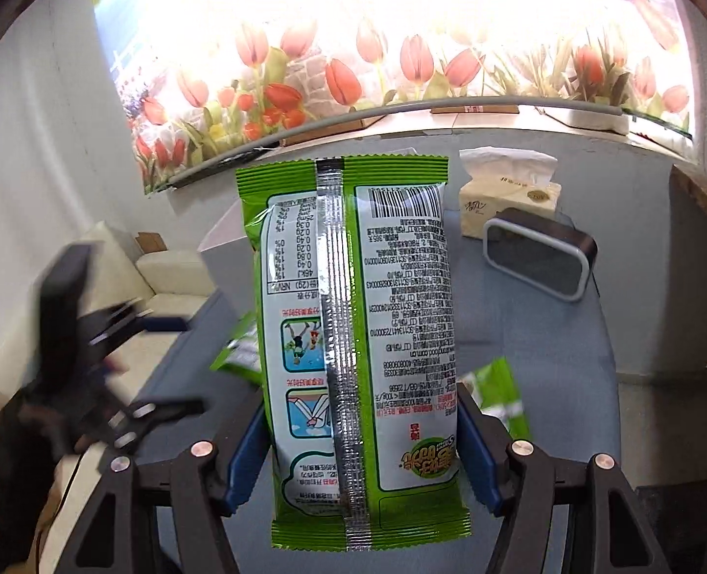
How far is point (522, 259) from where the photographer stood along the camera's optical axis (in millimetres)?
309

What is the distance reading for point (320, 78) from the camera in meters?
0.478

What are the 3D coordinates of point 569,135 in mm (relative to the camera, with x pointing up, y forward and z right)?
(280, 385, 379)

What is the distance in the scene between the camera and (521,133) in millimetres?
428

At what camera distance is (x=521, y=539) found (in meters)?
0.036

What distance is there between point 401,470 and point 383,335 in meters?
0.045

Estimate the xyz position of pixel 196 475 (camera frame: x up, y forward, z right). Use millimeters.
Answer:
(-46, 57, -40)

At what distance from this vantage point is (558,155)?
1.363 ft

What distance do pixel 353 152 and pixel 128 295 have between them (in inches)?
45.85

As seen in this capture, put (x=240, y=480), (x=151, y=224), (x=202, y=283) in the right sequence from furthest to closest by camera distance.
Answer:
1. (x=151, y=224)
2. (x=202, y=283)
3. (x=240, y=480)

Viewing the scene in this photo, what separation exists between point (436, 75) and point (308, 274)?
1.711 feet

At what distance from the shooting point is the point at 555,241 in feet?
0.849

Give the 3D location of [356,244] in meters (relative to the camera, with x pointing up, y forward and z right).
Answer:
(0.013, 0.094, 0.001)

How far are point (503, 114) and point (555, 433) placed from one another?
0.643 metres

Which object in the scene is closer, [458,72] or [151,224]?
[458,72]

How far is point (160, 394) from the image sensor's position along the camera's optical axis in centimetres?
33.0

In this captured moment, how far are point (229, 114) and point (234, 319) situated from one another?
1.597 ft

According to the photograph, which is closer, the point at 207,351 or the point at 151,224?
the point at 207,351

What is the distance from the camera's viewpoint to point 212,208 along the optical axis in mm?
852

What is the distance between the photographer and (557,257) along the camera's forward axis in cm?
26.3

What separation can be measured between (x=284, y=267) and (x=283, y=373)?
3.3 cm

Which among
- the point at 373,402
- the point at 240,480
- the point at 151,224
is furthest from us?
the point at 151,224

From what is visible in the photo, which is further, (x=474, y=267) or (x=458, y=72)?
(x=458, y=72)
